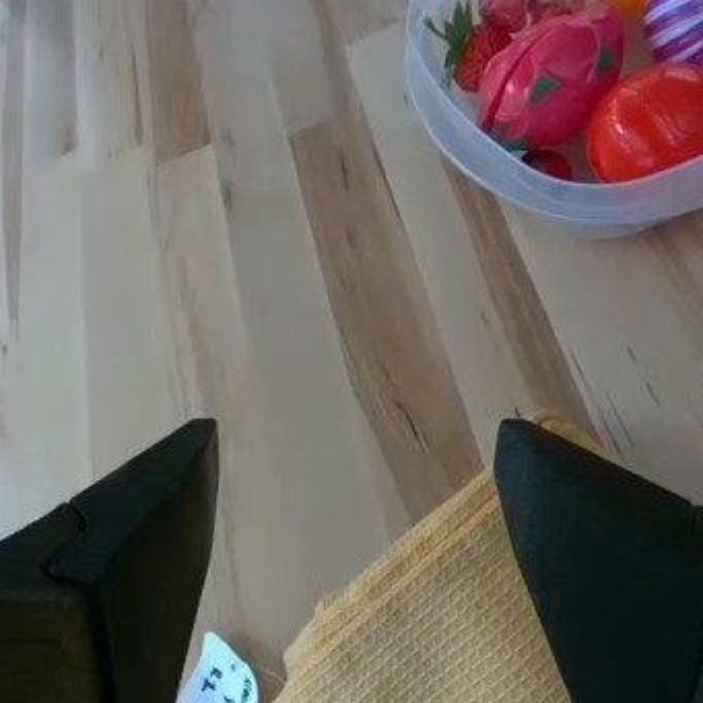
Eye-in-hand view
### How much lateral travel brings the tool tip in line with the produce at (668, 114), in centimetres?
About 12.8 centimetres to the right, I think.

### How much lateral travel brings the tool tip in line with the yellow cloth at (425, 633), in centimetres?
About 2.7 centimetres to the right, I think.

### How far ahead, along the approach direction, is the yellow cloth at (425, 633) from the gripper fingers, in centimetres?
Something like 7.2 centimetres.

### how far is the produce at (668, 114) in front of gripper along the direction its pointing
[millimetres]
Estimated 174 millimetres.

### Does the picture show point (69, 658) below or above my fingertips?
Point (69, 658) appears below the fingertips in the picture.

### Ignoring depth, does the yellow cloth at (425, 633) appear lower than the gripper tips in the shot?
Yes.

